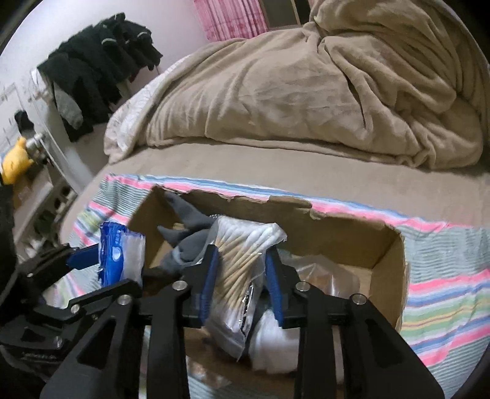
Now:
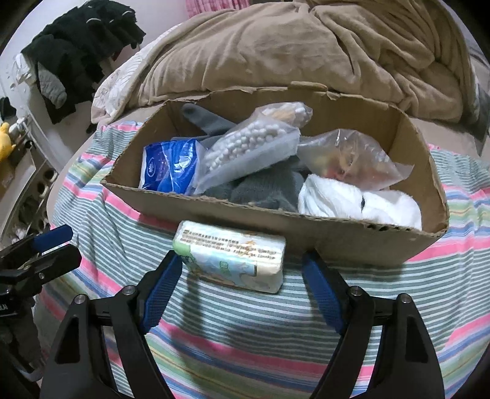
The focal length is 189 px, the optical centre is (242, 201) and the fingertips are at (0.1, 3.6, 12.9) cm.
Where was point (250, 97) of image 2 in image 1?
[228, 203]
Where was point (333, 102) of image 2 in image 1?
[317, 220]
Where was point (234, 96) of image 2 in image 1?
[214, 198]
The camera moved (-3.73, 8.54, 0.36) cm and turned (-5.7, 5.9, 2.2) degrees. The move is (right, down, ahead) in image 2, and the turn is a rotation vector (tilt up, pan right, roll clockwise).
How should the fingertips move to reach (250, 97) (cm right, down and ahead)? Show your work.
Same point in image 1: (228, 203)
Lens distortion: too large to triangulate
Depth by eye: about 16.3 cm
Right of the camera: about 0.8 cm
Down from the camera: about -10.0 cm
Offset = (right, down, depth) - fingertips = (0.8, -10.0, 16.3) - (0.1, 3.6, 12.9) = (0.7, -13.6, 3.4) cm
Between the fingers? no
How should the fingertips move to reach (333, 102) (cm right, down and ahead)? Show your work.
Same point in image 1: (317, 220)
Lens distortion: too large to triangulate
Depth by eye: about 13.6 cm
Right of the camera: about 8.0 cm
Down from the camera: about -8.7 cm
Offset = (right, down, depth) - fingertips = (8.0, -8.7, 13.6) - (0.1, 3.6, 12.9) = (7.9, -12.3, 0.7) cm
Between the fingers? no
